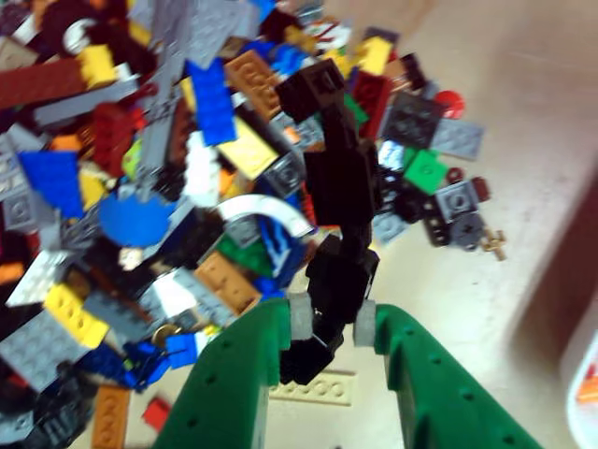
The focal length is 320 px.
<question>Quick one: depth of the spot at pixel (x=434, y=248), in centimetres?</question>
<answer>20.6 centimetres</answer>
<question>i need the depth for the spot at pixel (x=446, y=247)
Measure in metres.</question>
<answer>0.205 metres</answer>
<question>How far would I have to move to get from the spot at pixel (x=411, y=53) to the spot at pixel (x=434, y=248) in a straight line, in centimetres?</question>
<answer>12.2 centimetres</answer>
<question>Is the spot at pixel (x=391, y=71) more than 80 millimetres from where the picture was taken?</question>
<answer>yes</answer>
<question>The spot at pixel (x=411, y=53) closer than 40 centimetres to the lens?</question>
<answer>yes</answer>
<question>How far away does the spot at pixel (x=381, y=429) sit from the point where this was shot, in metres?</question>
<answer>0.213 metres</answer>
